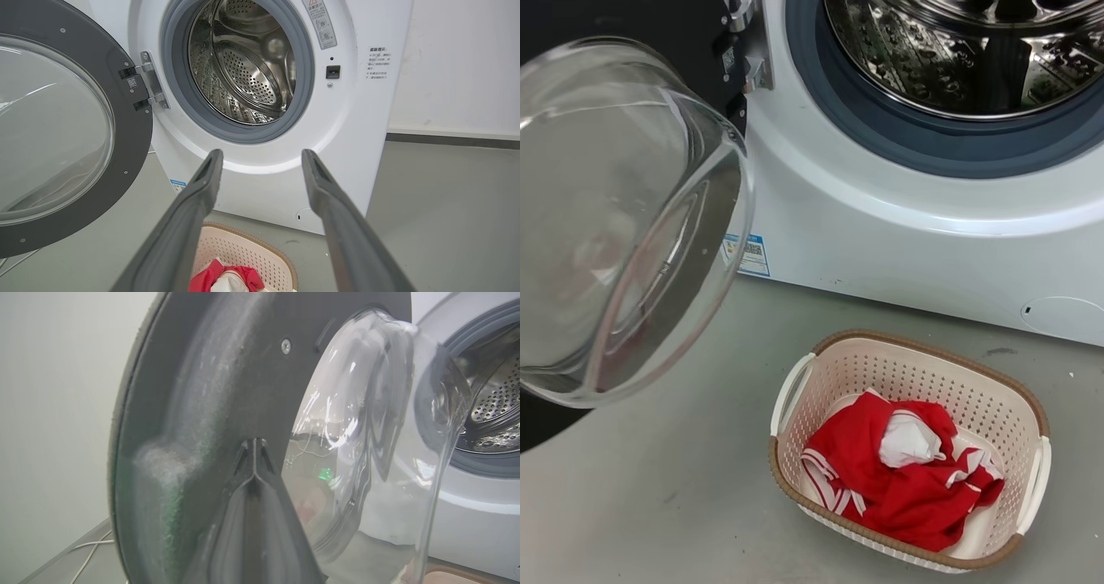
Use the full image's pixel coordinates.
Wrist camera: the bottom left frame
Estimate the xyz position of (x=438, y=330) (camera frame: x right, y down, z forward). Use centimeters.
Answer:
(32.9, -18.4, 34.9)

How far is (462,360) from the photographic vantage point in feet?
1.144

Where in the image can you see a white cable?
[97, 542]

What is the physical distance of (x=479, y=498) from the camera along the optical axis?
16.53 inches

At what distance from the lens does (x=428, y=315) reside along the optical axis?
33.6 centimetres

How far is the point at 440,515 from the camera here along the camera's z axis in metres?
0.463

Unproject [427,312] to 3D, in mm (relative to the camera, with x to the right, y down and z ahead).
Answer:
(298, -208, 334)

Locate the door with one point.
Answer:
(203, 393)

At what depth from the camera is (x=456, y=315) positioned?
12.90 inches

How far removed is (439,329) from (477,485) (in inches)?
13.75

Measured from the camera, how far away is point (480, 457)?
16.32 inches

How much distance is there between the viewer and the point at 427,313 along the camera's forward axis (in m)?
0.335

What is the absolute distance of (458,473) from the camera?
424 mm

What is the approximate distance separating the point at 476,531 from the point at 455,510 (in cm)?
7.7

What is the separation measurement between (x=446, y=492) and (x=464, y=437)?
136 millimetres
